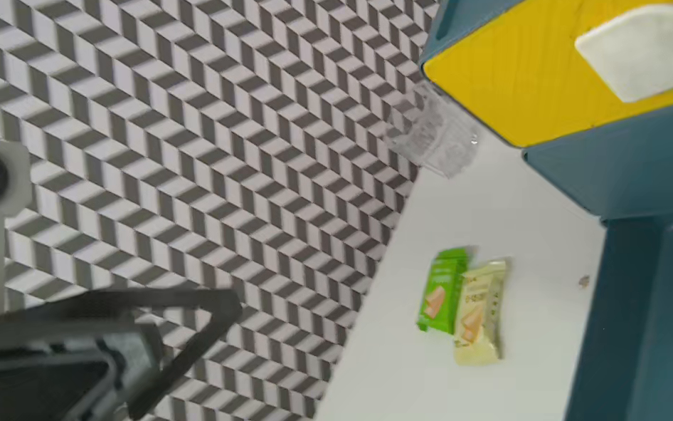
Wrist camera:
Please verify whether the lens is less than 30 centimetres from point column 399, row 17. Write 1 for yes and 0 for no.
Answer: 0
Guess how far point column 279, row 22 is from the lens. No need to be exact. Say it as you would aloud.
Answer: sixty-three centimetres
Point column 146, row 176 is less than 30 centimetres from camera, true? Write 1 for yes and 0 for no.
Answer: 0
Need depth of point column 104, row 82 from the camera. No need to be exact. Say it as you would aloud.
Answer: fifty-four centimetres
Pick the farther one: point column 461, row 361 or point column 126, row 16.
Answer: point column 126, row 16
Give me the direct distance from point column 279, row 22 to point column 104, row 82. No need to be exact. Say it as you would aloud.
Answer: twenty-three centimetres
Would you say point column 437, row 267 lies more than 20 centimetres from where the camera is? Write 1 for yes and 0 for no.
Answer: 1
